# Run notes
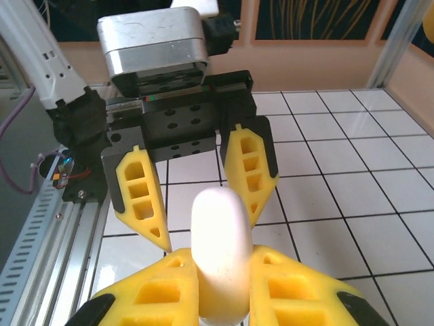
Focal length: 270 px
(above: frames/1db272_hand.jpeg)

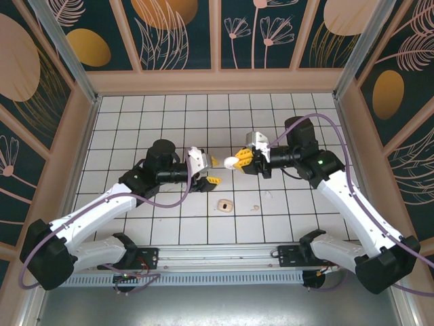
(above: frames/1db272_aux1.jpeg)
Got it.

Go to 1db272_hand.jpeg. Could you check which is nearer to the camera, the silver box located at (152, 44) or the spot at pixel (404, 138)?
silver box located at (152, 44)
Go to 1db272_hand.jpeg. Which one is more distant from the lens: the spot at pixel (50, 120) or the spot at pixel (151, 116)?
spot at pixel (50, 120)
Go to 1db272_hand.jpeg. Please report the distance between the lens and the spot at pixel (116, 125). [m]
0.162
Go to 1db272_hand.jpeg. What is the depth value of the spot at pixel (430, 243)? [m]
0.425
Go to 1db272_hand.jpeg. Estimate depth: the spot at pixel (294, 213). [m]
0.459
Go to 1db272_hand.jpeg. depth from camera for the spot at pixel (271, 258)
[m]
0.081
